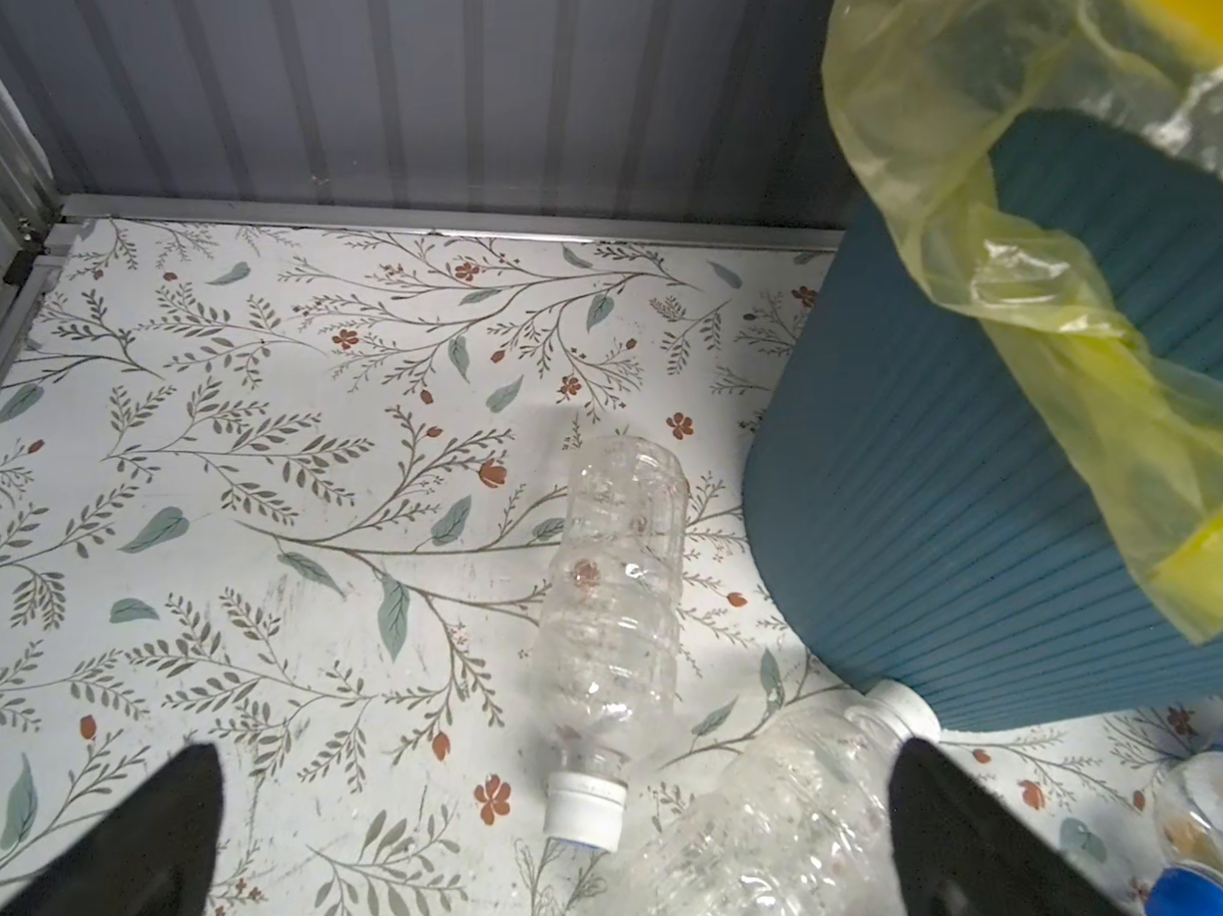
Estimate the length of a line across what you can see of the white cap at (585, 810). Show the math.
Actual size ≈ 3.0 cm
Endpoints: (546, 801), (622, 819)
Size in pixels = √((622 − 546)² + (819 − 801)²) = 78 px
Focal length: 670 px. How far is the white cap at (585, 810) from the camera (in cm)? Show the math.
Depth = focal length × actual size / size in pixels = 670 × 3.0 / 78 = 25.8 cm
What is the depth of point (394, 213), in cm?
50.0
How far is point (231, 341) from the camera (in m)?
0.41
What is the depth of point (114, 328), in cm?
40.7
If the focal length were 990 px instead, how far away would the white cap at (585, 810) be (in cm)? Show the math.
Depth = focal length × actual size / size in pixels = 990 × 3.0 / 78 = 38.1 cm
